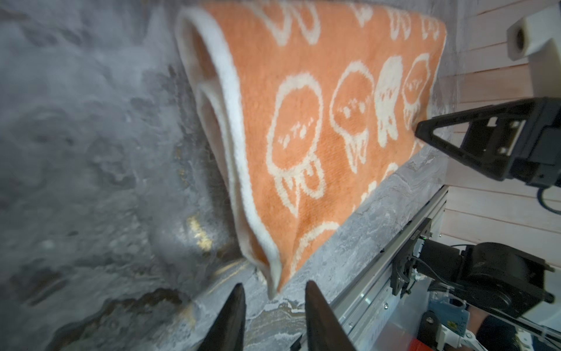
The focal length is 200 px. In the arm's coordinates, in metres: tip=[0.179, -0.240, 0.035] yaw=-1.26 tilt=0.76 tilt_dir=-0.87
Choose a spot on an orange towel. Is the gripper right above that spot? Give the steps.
Orange towel: at (312, 78)
Going straight down, the gripper lands at: (266, 288)
Offset right in the image ≈ 0.026 m
Offset up in the image ≈ 0.095 m
Image right, in the arm's axes = (cos(yaw), sin(yaw)) = (cos(-1.26), sin(-1.26)) = (0.306, -0.952)
Image up, in the arm's axes = (-sin(yaw), cos(yaw)) = (0.952, 0.306)
Move = offset right * image right + offset up * image up = 0.026 * (0.306, -0.952) + 0.095 * (0.952, 0.306) = (0.098, 0.004) m
New position = tip + move = (0.179, -0.240) + (0.098, 0.004) = (0.277, -0.236) m
Length of the move = sqrt(0.098^2 + 0.004^2) = 0.098 m
Lined up (within 0.02 m)? 0.098 >= 0.02, so no
